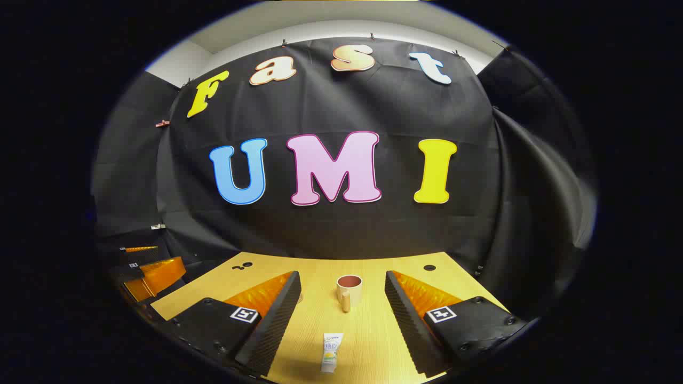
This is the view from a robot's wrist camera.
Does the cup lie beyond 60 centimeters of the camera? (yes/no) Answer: No.
